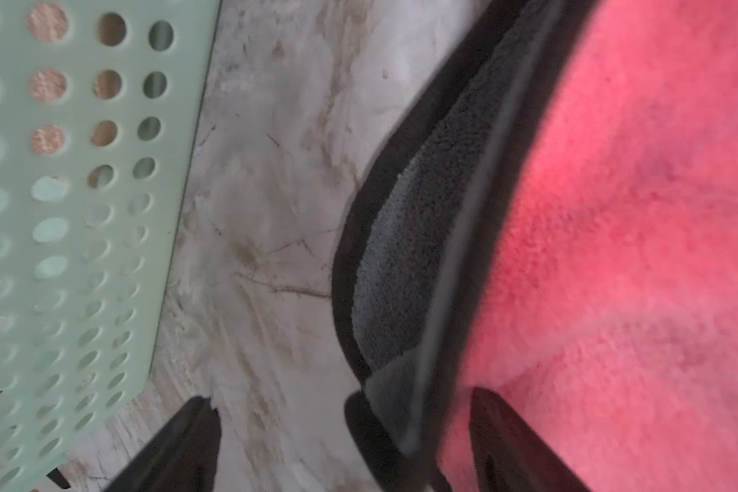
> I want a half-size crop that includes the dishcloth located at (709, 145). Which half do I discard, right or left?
Left.
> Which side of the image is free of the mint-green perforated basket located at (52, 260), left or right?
Right.
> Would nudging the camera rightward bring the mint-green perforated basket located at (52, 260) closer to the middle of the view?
No.
